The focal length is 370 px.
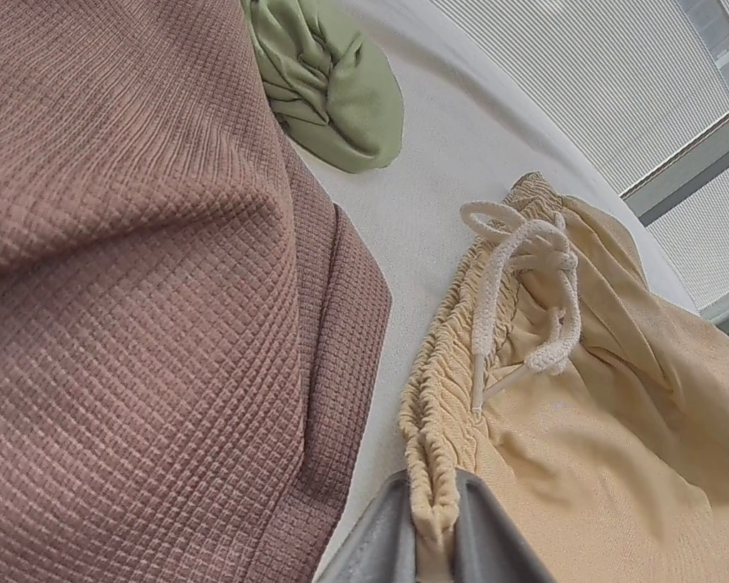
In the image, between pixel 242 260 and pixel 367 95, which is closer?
pixel 242 260

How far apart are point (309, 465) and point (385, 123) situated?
15.4 centimetres

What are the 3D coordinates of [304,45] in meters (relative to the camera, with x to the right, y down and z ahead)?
(-0.031, -0.112, 0.151)

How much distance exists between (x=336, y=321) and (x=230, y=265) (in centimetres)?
4.2

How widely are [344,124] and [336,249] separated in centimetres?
7.3

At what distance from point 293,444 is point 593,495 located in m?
0.136

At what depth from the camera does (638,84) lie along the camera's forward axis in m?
0.894

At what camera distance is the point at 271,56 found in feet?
0.487

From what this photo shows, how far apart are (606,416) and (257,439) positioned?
0.561 feet

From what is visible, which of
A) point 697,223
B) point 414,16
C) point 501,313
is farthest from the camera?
point 697,223

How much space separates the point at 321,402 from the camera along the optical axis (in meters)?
0.098

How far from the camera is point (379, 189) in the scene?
0.594 feet

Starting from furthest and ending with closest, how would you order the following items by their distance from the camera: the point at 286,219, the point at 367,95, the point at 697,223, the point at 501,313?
the point at 697,223 > the point at 367,95 > the point at 501,313 > the point at 286,219

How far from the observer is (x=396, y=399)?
0.120 metres

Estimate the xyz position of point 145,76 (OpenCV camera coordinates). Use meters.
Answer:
(-0.059, -0.054, 0.082)

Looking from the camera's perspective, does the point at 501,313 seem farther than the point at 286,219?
Yes

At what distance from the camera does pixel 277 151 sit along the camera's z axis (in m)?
0.105

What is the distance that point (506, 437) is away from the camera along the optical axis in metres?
0.117

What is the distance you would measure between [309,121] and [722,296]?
80.49 inches

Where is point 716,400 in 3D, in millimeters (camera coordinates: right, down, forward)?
(203, 67, 151)

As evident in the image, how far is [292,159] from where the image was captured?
137 mm

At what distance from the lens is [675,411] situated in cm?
16.4

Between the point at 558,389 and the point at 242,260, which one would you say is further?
the point at 558,389
